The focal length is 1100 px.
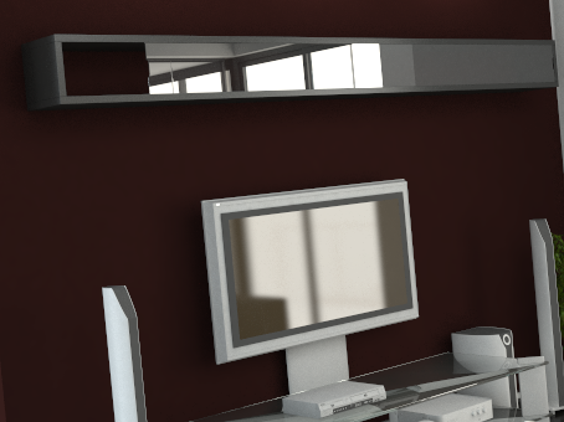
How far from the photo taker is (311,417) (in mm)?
5231

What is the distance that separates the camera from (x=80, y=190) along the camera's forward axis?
5.13 metres

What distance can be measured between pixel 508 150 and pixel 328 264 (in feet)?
6.35

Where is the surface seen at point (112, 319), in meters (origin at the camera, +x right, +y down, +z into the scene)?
(-0.74, 0.48, 4.83)

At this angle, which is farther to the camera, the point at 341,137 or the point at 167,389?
the point at 341,137

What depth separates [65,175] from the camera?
5.08 m

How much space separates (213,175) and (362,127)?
43.8 inches

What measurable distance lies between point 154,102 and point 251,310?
116 centimetres

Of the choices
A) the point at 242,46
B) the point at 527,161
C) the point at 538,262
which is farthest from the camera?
the point at 527,161

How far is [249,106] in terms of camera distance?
5.79 metres

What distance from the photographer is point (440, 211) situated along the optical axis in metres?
6.73

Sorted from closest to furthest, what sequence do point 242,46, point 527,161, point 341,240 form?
point 242,46 < point 341,240 < point 527,161

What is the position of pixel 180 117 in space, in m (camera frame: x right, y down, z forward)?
(-0.51, -0.47, 5.50)

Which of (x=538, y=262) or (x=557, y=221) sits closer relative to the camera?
(x=538, y=262)

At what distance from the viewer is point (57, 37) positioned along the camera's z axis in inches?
186

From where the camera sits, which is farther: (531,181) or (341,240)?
(531,181)

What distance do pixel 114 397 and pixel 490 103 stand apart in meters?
3.38

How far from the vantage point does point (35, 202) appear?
4975 millimetres

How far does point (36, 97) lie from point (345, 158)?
6.53 ft

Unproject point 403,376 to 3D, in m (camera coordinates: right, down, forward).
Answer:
(0.66, 0.90, 6.02)

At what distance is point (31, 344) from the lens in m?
4.94

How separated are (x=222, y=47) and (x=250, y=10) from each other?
58cm

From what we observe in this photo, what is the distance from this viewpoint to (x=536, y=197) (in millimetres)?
7353
